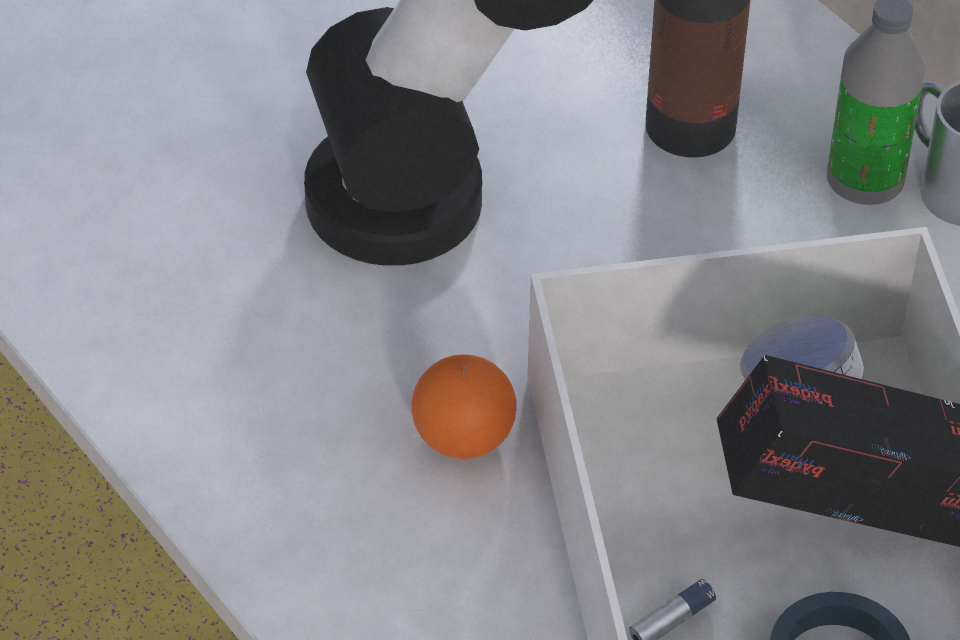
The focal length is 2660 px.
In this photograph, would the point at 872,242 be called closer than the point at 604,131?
Yes

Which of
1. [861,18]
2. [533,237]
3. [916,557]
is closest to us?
[916,557]

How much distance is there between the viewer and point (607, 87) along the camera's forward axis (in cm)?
224.9

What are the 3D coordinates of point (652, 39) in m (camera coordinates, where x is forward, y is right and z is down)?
(2.141, 0.139, -0.226)

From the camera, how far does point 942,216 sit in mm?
2147

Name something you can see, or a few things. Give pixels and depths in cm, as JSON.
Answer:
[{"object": "battery", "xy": [673, 612], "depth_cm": 186.8}]

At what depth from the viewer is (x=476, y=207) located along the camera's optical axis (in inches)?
83.67

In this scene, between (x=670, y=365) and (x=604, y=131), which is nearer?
(x=670, y=365)

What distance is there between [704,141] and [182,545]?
22.27 inches

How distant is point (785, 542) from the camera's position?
193.3cm

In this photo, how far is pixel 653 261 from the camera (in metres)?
1.96

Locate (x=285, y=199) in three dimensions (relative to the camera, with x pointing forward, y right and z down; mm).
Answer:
(2161, -158, -98)

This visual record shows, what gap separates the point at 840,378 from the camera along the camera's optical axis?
1811mm

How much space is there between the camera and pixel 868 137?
6.905 ft

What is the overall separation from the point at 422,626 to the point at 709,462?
25.8 cm

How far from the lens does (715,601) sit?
74.74 inches

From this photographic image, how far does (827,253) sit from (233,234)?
48.4 cm

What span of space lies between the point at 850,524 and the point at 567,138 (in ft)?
1.47
